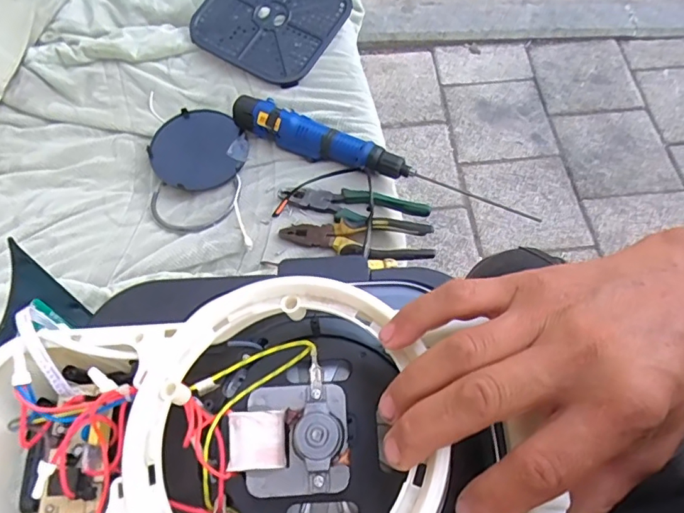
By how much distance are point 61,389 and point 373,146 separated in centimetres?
46.4

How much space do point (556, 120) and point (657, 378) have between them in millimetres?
1110

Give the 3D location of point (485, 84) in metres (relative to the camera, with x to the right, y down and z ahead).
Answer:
(0.351, -0.422, 1.213)

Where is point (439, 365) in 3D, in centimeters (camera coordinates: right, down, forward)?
(4.4, 4.9, 22.4)

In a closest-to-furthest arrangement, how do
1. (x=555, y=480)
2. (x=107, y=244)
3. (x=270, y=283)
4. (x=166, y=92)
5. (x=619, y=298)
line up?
1. (x=555, y=480)
2. (x=619, y=298)
3. (x=270, y=283)
4. (x=107, y=244)
5. (x=166, y=92)

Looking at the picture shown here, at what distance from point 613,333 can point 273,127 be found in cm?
56.1

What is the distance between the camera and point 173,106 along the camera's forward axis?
0.750 metres

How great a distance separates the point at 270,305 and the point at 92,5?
76.9 cm

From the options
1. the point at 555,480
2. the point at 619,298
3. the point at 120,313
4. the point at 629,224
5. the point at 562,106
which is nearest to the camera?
the point at 555,480

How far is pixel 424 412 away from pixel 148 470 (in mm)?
147

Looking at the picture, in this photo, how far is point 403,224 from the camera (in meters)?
0.620

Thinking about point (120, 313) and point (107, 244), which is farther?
point (107, 244)

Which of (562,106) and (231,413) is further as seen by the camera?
(562,106)

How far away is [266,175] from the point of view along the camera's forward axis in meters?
0.705

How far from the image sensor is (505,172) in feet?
3.685

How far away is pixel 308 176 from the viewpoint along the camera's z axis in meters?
0.681

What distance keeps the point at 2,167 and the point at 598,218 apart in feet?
3.617

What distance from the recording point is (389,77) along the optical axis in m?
1.215

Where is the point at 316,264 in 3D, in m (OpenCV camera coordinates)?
(-0.022, 0.007, 0.424)

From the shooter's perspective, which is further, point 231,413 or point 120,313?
point 120,313

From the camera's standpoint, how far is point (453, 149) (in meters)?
1.143

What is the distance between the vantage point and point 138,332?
298mm

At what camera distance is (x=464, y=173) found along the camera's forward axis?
1128mm
